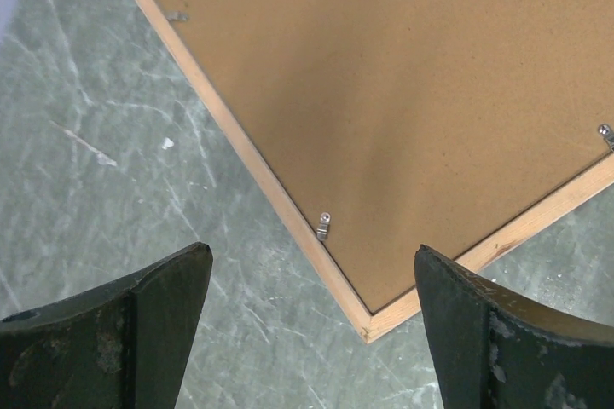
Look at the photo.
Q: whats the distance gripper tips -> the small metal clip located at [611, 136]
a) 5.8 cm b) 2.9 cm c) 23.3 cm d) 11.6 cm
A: c
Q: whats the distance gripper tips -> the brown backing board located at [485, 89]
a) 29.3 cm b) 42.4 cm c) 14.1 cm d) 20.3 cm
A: d
